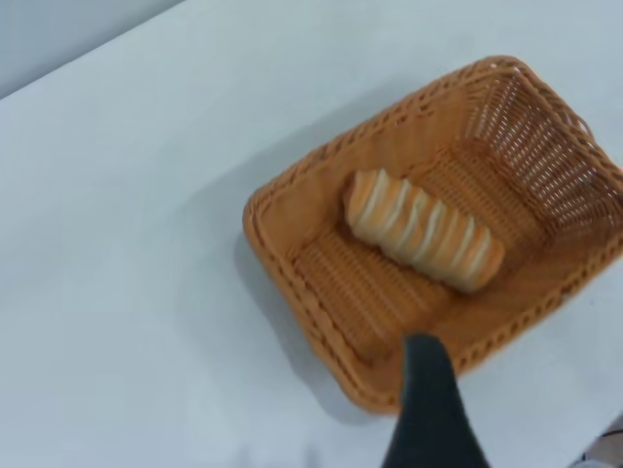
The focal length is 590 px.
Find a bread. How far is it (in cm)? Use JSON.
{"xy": [421, 231], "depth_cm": 46.8}
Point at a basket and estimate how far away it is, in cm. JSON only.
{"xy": [488, 138], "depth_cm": 54.2}
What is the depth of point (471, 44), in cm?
61.4
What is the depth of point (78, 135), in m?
0.521
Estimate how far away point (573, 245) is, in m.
0.480
